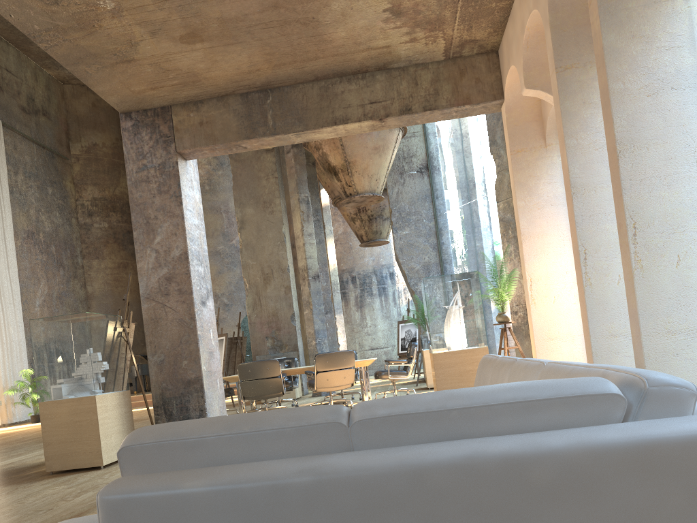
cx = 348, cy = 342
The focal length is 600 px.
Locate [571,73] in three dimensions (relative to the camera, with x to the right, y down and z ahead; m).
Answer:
(1.68, -2.03, 4.51)

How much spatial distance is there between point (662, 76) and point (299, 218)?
32.0 feet

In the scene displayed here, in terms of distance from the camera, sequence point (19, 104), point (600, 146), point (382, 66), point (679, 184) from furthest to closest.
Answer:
point (19, 104), point (382, 66), point (600, 146), point (679, 184)

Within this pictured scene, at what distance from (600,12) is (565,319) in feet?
11.2

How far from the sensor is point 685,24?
3505 millimetres

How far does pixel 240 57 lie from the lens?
589cm

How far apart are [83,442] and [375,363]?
14515mm

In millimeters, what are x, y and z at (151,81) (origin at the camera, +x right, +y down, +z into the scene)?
(-2026, -2682, 6149)

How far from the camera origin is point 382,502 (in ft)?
3.75

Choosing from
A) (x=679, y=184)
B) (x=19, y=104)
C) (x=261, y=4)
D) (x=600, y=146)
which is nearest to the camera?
(x=679, y=184)

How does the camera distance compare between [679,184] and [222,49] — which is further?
[222,49]

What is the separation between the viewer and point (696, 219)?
349cm

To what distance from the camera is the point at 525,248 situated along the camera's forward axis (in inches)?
253

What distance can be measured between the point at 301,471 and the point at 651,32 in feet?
12.0

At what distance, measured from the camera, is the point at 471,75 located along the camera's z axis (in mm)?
6432

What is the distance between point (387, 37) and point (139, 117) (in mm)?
2930

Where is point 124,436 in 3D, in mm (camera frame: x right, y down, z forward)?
(-2369, 997, 6317)

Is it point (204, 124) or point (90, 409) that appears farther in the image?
point (204, 124)

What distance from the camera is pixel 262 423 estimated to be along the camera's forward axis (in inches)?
51.2

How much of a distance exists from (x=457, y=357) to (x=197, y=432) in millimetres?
5326

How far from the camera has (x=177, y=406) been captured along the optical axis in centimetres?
671

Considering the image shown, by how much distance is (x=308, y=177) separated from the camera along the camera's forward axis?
47.9ft

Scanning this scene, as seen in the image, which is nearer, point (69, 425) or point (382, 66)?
point (69, 425)
